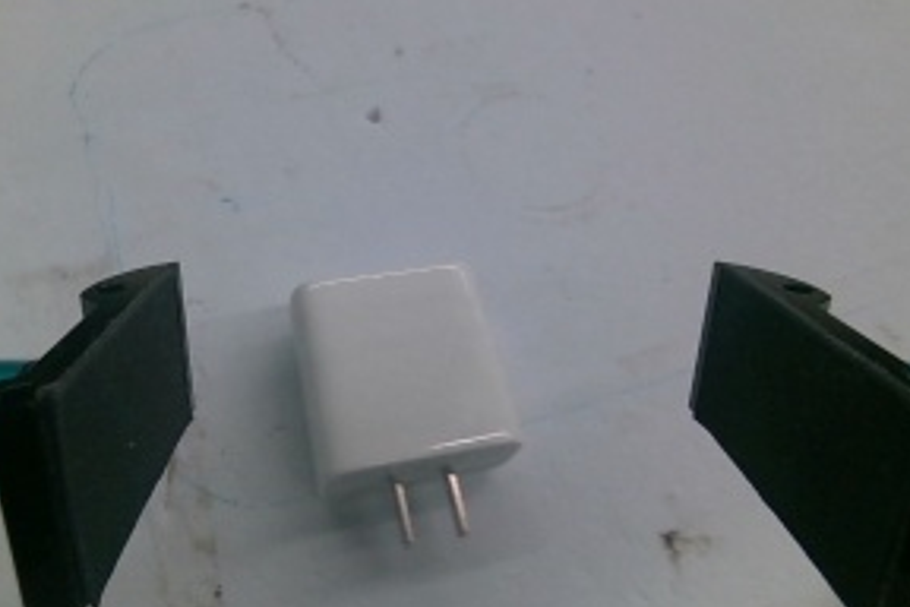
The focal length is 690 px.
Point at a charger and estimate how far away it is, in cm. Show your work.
Pixel: (402, 380)
Edge pixels: (303, 423), (506, 387)
Size in the image = √((506 - 303)² + (423 - 387)²) = 206 px
Actual size ≈ 4.7 cm
Distance from the camera = focal length · actual size / size in the image = 690 · 4.7 / 206 = 15.7 cm
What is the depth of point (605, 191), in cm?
22.6
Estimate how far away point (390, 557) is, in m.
0.164
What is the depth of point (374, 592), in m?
0.160
